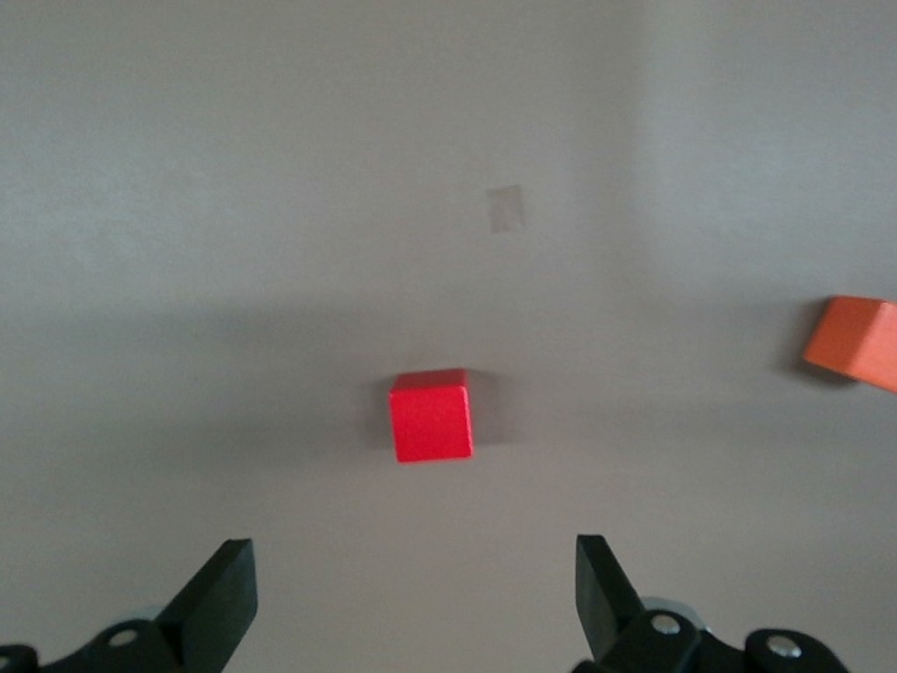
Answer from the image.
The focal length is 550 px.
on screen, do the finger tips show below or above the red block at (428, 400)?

below

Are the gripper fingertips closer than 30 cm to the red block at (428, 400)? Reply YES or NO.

YES

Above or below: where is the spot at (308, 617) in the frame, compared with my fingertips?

below

